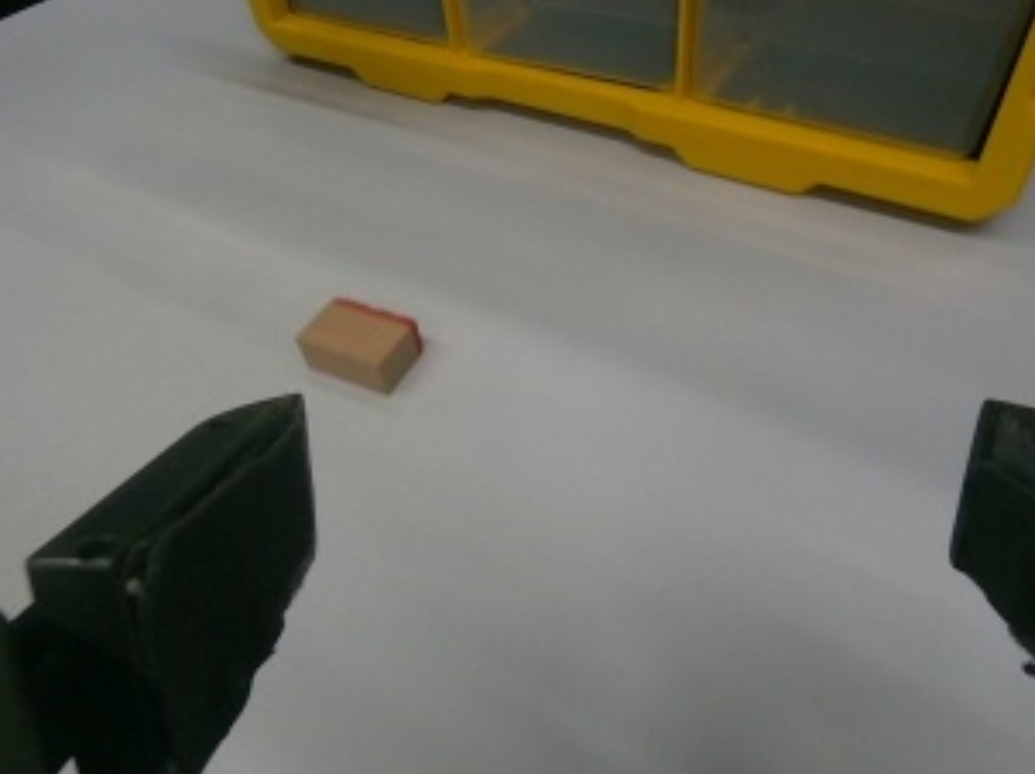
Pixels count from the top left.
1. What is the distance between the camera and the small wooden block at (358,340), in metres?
0.252 metres
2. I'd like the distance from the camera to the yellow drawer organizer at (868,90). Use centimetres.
27.7 centimetres
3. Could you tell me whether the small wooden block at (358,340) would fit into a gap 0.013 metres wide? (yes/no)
no
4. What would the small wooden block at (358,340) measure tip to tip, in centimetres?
3.9 centimetres
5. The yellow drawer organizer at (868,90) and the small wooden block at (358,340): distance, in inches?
8.2 inches
